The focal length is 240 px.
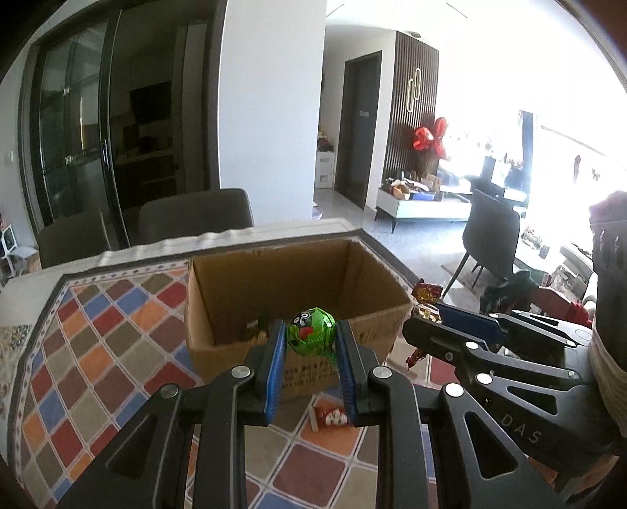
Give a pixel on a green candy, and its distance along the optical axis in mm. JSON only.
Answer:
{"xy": [312, 331], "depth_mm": 113}

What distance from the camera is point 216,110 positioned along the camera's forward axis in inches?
40.48

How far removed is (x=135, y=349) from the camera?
31.3cm

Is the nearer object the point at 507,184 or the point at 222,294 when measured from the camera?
the point at 222,294

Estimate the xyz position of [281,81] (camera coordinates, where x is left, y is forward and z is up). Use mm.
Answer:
(164, 1054, 1042)

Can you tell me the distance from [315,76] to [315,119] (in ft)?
0.917

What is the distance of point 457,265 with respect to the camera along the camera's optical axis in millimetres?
2026

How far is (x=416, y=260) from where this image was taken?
2.038 meters

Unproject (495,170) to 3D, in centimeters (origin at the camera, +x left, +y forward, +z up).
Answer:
(-270.8, 256.3, 142.1)

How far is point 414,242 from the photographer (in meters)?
2.334

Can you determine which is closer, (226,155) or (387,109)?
(226,155)

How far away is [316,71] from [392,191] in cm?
149.5

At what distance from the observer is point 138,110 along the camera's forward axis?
6.780 feet

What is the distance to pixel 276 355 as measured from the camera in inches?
3.70

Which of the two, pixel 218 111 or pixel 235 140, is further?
pixel 235 140

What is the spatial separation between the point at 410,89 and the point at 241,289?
269.5 cm

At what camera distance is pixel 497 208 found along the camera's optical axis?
97.9 centimetres

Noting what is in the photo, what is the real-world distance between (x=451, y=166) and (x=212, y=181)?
287.5cm
